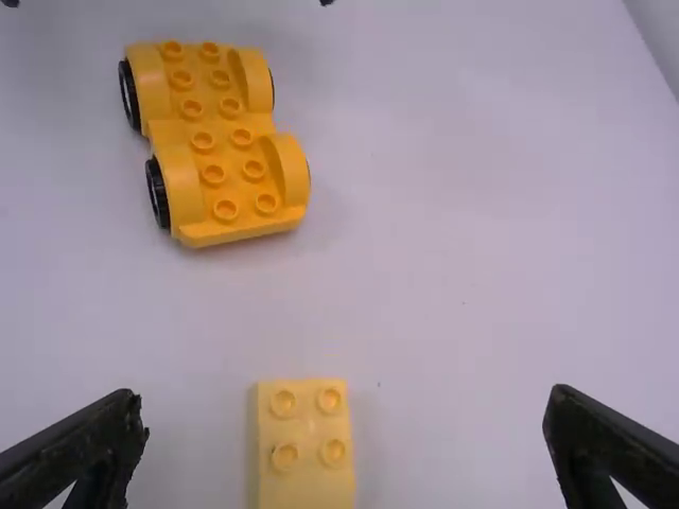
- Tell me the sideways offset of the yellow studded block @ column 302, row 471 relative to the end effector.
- Roughly 13 mm left.
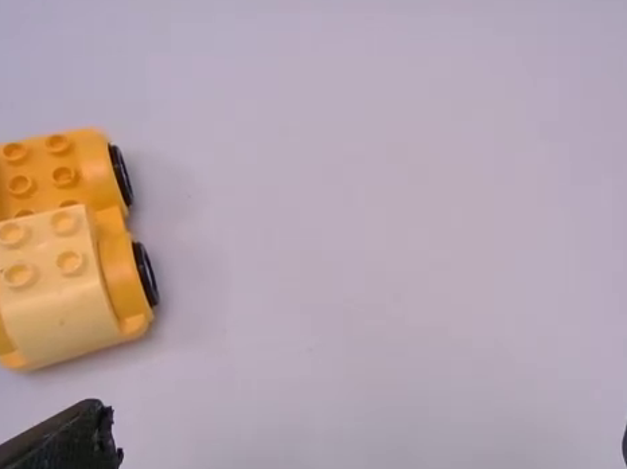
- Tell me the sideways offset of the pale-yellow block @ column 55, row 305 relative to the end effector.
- Roughly 106 mm left.
